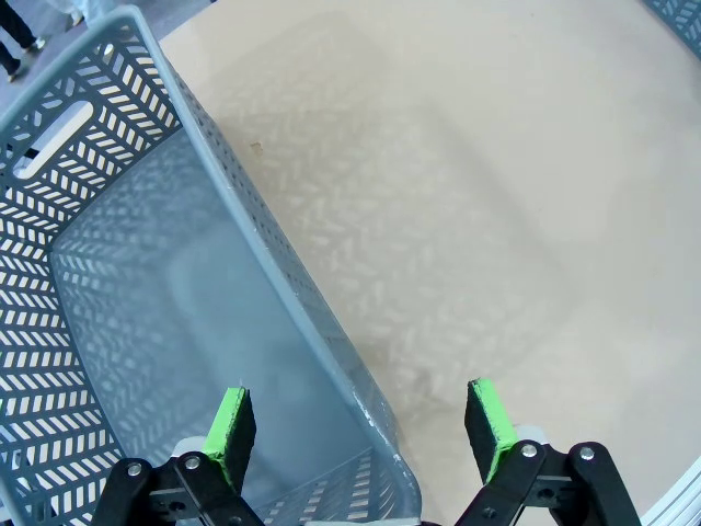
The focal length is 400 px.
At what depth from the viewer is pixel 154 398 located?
257 mm

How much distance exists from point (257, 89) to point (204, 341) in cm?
19.9

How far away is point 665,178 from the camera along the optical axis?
235 mm

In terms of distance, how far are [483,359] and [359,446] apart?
0.314ft

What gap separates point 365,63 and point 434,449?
28.4cm

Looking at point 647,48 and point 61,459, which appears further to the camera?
point 647,48

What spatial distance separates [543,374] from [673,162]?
20.5 cm

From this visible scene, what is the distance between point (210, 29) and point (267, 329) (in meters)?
0.284

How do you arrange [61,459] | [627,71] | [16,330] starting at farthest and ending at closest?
[627,71]
[16,330]
[61,459]

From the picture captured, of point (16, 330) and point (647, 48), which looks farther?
point (647, 48)

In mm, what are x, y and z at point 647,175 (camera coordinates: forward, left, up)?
(237, -230, 69)

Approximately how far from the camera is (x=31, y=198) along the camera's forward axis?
0.794ft

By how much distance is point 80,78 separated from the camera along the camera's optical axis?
0.194 m

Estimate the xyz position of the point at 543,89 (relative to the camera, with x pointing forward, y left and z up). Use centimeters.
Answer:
(26.0, -15.0, 13.6)

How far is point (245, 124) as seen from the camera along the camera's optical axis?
0.288m

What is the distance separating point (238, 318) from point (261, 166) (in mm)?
111

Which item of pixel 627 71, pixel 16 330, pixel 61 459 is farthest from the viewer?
pixel 627 71

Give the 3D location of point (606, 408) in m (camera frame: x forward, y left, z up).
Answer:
(0.217, -0.175, -0.097)

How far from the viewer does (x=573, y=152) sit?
24.9 centimetres

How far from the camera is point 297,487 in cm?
23.3

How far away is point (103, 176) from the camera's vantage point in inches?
11.06

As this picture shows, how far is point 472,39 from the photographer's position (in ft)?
0.901

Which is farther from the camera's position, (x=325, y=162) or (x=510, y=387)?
(x=325, y=162)
